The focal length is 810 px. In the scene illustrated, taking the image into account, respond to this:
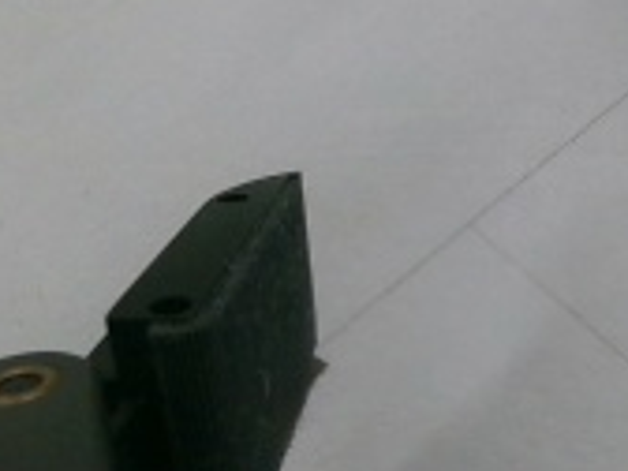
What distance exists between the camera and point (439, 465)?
0.463 ft

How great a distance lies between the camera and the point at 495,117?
0.181 metres

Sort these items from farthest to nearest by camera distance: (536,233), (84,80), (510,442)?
(84,80) > (536,233) > (510,442)

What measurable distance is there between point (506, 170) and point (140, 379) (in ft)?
0.356

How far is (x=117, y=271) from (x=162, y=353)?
0.321ft

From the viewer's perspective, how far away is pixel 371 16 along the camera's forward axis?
0.669 feet

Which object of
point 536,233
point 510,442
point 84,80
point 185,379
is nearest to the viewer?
point 185,379

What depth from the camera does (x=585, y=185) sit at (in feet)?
0.548

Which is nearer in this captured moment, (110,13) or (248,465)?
(248,465)

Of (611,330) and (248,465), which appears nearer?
(248,465)

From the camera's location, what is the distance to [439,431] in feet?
0.473

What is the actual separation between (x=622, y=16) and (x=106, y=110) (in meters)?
0.123

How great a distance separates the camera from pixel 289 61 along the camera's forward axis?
201 mm

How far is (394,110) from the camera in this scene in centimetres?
18.7

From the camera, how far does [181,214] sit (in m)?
0.182

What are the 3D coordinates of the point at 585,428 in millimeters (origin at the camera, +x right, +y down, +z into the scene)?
(49, 35, 139)

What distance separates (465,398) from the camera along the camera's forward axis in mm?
147

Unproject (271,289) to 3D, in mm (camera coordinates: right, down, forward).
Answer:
(-5, 7, 100)

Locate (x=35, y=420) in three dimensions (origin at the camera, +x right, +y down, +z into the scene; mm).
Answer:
(-25, 17, 80)

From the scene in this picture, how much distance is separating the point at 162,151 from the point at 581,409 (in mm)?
108

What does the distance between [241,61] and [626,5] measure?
93 mm

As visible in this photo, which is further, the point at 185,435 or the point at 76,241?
the point at 76,241

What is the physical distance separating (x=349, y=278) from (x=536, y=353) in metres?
0.041
